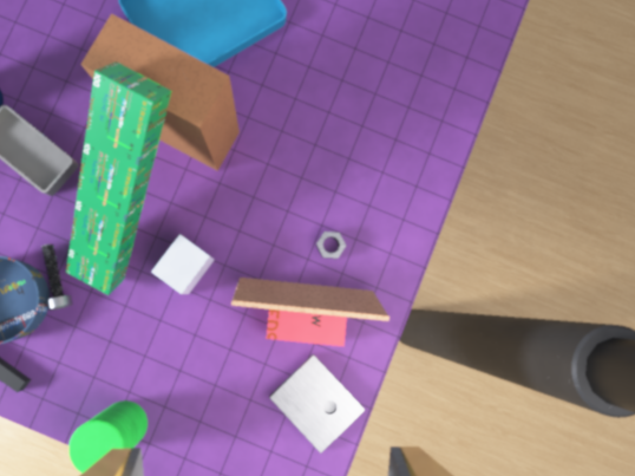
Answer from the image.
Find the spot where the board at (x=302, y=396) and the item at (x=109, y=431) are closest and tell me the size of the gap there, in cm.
12
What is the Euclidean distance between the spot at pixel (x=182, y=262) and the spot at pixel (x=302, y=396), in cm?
17
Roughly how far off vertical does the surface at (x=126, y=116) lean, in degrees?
47
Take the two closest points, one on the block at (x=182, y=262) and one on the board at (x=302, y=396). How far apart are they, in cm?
13
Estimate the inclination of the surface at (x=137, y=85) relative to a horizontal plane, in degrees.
46
